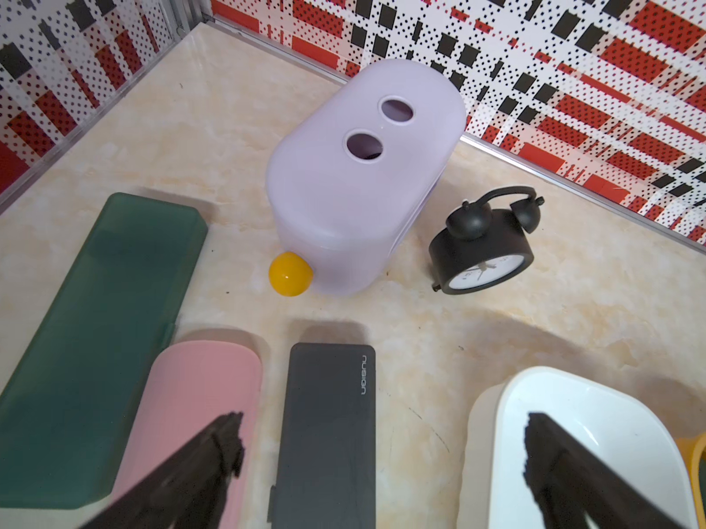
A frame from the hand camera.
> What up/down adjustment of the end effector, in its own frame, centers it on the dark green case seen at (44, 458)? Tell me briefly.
Move 9.1 cm down.
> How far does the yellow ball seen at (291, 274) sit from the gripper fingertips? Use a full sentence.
The gap from the gripper tips to the yellow ball seen at (291, 274) is around 13.7 cm.
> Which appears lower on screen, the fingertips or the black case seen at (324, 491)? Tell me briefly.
The black case seen at (324, 491) is lower in the camera image.
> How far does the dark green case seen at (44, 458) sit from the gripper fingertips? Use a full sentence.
The gap from the gripper tips to the dark green case seen at (44, 458) is around 22.5 cm.
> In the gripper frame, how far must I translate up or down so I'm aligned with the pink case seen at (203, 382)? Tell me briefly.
It's 9.1 cm down.
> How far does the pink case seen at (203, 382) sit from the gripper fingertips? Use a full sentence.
The gap from the gripper tips to the pink case seen at (203, 382) is around 19.0 cm.
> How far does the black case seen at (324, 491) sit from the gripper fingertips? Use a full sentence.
The gap from the gripper tips to the black case seen at (324, 491) is around 14.9 cm.
